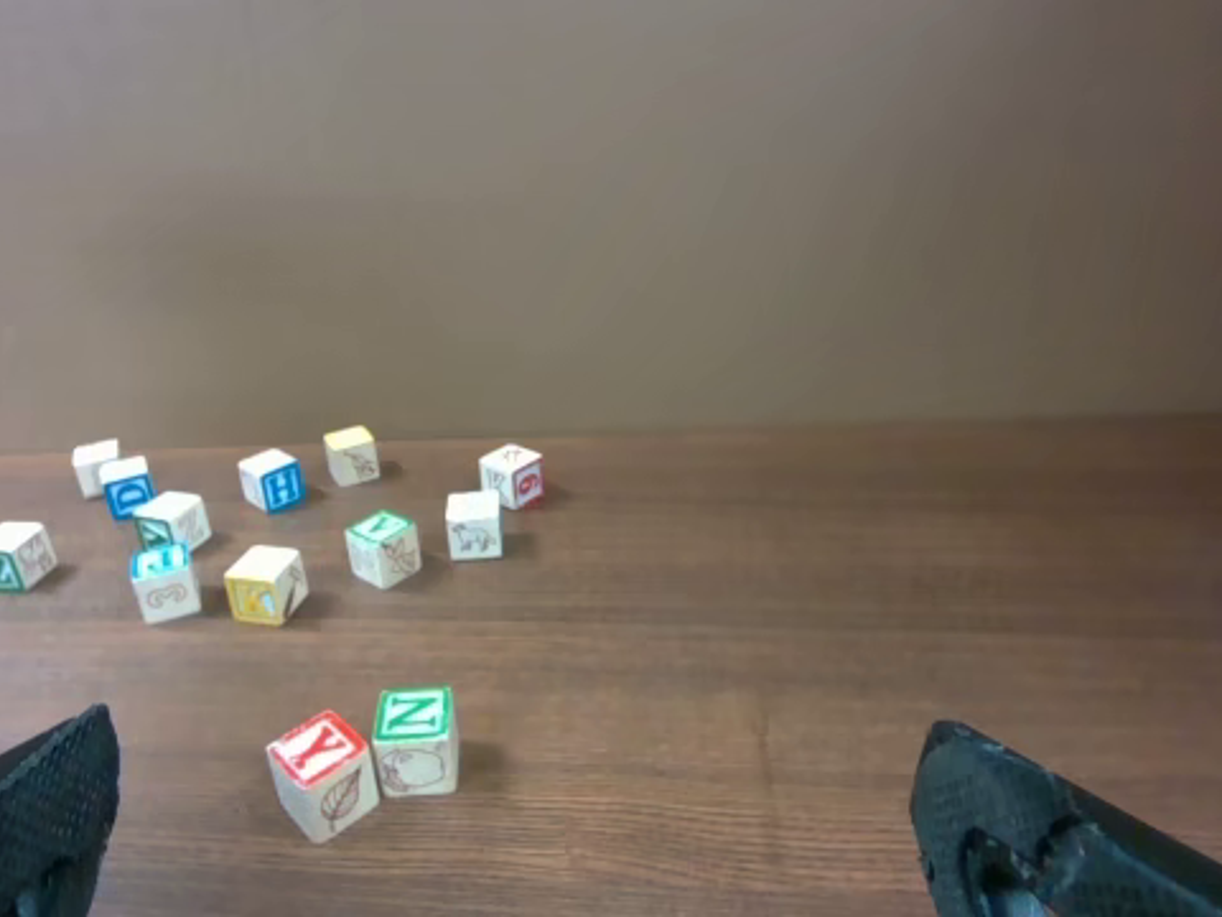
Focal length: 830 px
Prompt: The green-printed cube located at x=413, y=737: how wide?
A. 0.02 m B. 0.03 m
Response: B

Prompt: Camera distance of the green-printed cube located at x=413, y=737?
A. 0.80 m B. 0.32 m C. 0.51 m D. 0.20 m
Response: B

